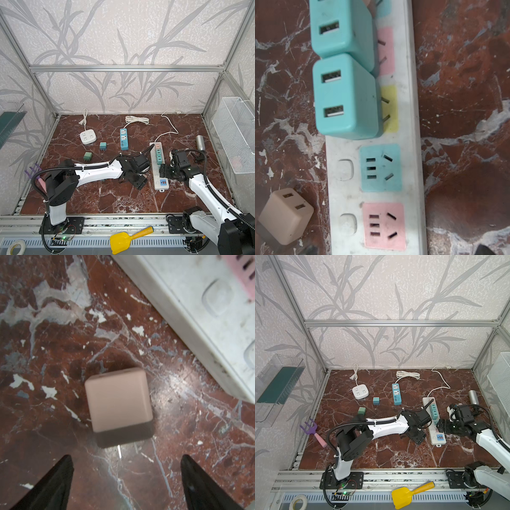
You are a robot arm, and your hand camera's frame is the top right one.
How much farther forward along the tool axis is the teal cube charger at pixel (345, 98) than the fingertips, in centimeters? 3.7 cm
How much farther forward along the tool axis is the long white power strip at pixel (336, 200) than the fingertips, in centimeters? 5.6 cm
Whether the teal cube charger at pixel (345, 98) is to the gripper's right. No
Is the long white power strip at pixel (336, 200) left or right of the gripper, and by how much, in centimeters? Left 4.6 cm
